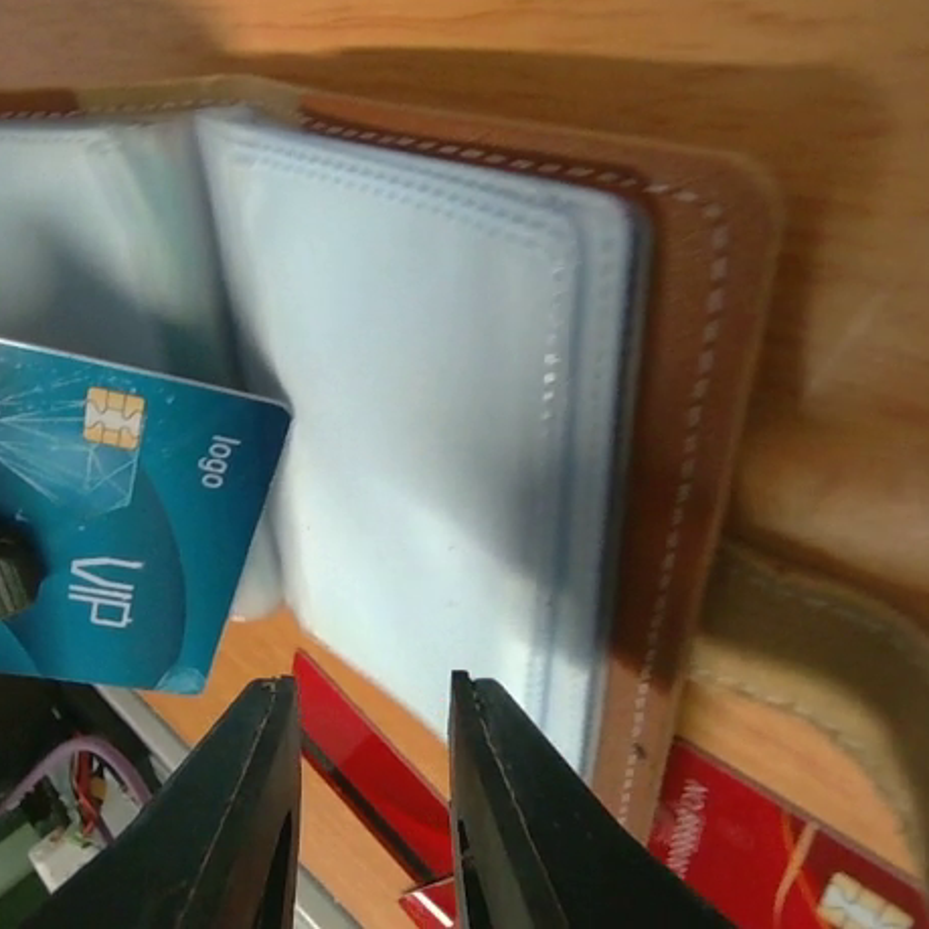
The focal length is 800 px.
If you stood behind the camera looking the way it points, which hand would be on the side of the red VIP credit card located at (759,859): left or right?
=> Right
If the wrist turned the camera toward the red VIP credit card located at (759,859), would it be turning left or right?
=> Right
